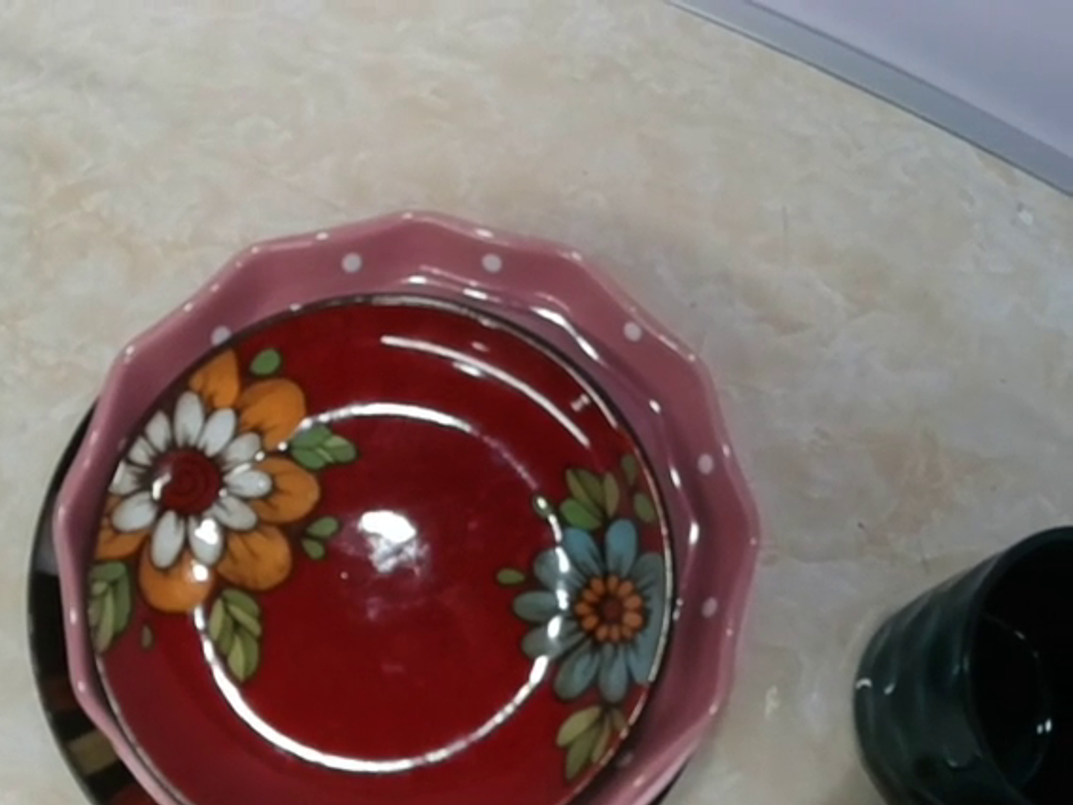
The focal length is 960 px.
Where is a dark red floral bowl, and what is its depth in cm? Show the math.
Position in the image: (374, 556)
Endpoints: (68, 476), (731, 642)
Apparent span = sqrt((731 - 68)**2 + (642 - 476)**2) = 683 px
True span ~ 19.1 cm
Depth = focal length * true span / apparent span = 960 * 19.1 / 683 = 26.8 cm
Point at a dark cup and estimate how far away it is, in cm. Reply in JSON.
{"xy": [966, 675], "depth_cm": 23.5}
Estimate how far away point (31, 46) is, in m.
0.398
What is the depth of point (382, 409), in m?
0.275
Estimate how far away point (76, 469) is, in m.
0.268
